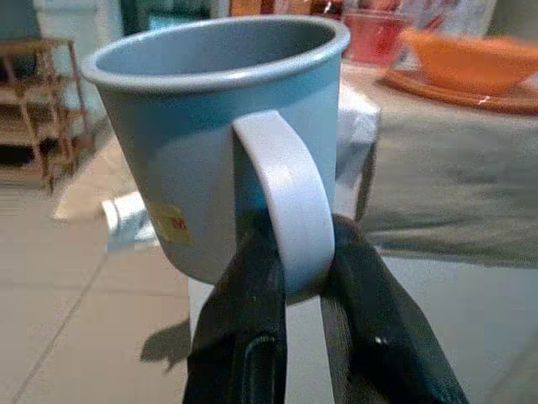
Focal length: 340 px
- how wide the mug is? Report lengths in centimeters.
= 7.6
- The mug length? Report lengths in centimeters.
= 10.9
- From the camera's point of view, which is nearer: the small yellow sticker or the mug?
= mug
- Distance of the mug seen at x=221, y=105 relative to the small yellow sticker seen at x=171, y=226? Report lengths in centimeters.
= 5.4
